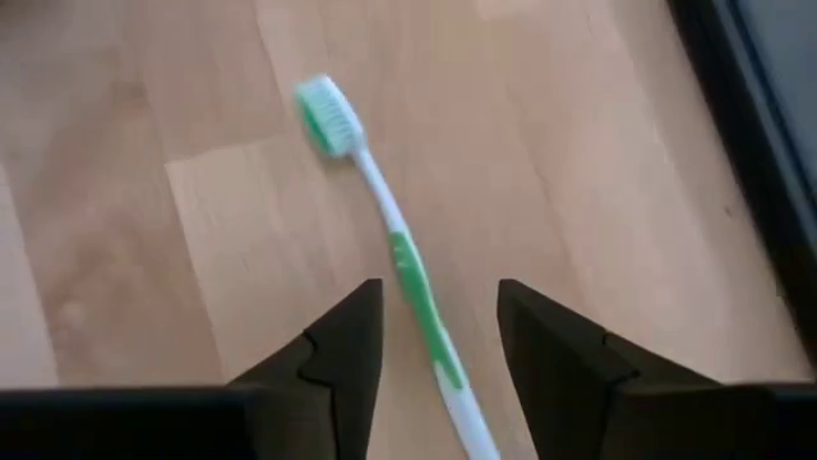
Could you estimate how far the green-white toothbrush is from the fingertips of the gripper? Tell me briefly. About 8.7 cm.
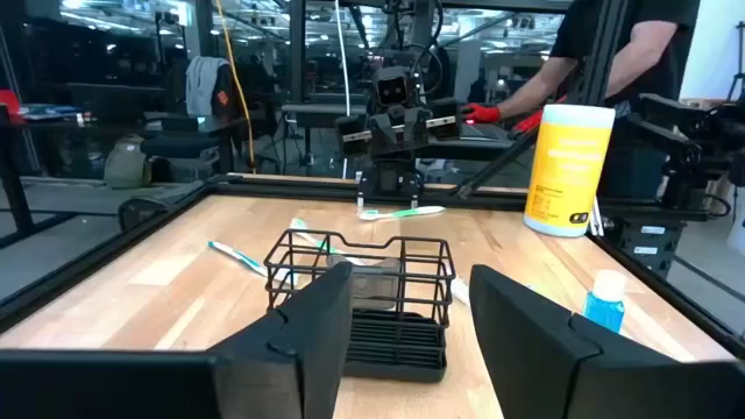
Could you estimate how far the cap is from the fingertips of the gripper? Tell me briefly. About 29.7 cm.
